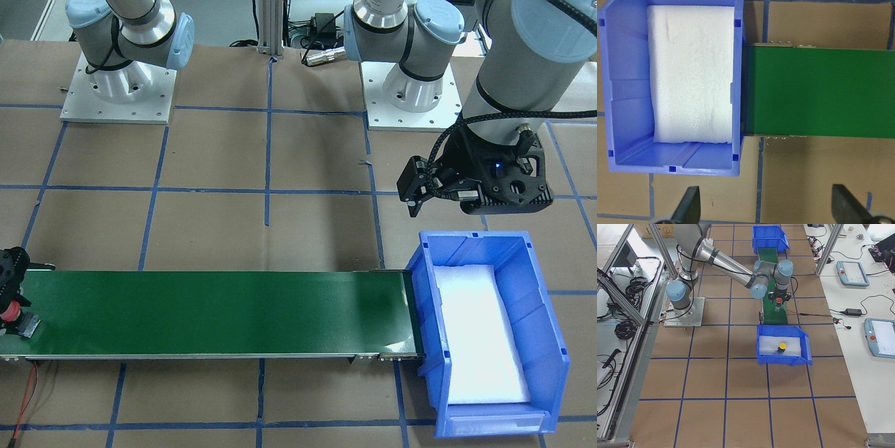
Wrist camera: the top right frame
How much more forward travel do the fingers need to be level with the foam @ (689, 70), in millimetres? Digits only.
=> 255
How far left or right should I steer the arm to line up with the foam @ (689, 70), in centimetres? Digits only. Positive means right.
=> -12.0
